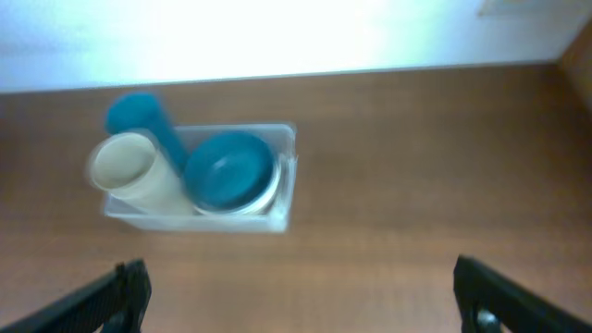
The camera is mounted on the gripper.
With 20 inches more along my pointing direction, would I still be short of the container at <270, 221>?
No.
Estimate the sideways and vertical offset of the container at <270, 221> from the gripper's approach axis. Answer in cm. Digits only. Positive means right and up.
-4.1, -22.8
